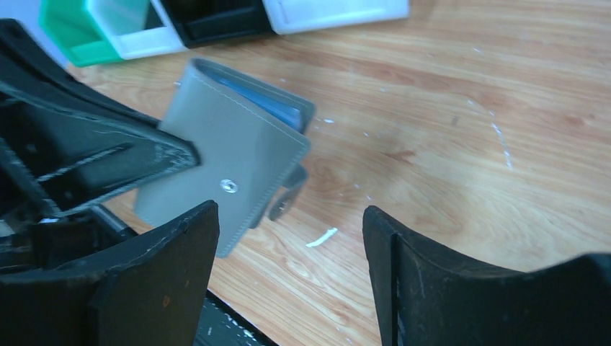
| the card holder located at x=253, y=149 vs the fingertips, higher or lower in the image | Higher |
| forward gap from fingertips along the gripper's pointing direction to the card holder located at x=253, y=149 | 38 mm |
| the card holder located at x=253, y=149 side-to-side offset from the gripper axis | Left by 22 mm |
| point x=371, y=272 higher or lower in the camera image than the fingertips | Lower |
